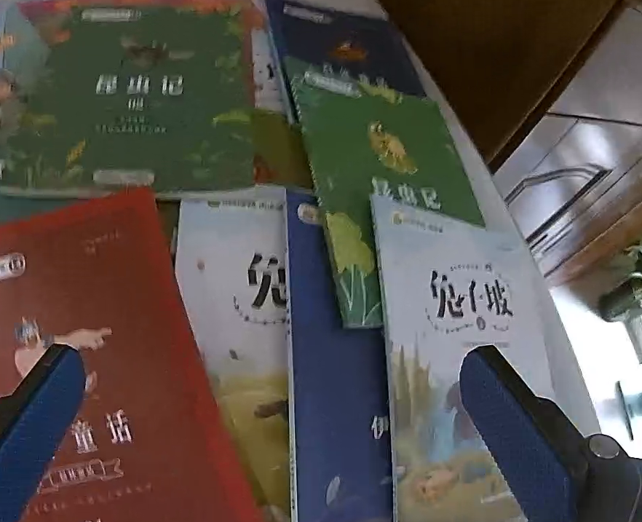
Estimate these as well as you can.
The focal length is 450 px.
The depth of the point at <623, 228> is 107.4 cm.
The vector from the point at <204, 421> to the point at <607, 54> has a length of 43.5 cm.
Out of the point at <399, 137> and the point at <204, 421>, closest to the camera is the point at <204, 421>.
